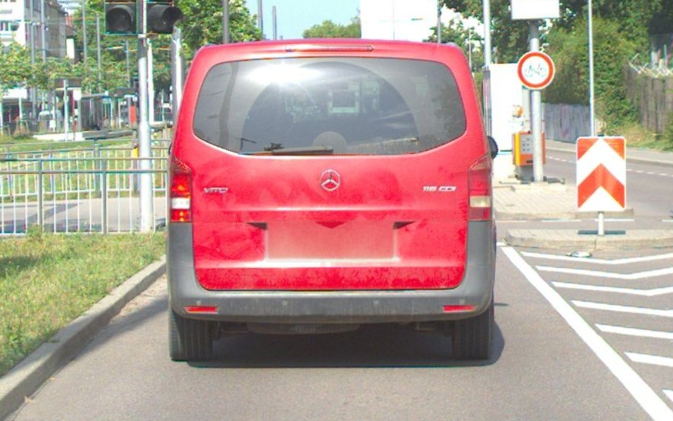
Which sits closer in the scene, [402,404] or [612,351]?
[402,404]

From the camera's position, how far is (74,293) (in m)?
19.0

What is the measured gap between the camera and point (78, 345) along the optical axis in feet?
49.7

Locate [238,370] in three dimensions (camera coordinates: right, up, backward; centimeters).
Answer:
(-55, -89, -1484)

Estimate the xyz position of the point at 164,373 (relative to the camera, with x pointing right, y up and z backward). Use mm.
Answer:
(-963, -910, -14870)

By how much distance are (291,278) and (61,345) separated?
5.55 ft

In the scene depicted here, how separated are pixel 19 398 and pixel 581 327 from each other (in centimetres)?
586

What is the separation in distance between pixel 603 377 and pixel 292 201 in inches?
76.0

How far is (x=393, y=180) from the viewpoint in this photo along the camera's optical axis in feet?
46.4

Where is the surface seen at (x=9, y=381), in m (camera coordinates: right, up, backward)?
(-1.66, -0.86, -13.43)

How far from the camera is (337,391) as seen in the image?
13.9 m

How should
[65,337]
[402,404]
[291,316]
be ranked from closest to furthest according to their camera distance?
[402,404] < [291,316] < [65,337]

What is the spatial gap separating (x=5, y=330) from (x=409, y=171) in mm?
3542

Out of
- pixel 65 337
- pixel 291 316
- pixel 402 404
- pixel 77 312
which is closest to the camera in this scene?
pixel 402 404

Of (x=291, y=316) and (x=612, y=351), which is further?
(x=612, y=351)

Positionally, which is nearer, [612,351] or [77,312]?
[612,351]

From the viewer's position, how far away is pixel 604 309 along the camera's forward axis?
1908 centimetres

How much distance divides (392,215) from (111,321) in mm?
3378

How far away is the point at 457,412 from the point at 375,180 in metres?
1.76

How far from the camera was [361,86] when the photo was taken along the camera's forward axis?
14.2 metres

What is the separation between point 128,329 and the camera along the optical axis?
17443 mm

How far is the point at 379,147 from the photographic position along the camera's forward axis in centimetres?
1415

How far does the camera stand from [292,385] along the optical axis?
45.9 feet
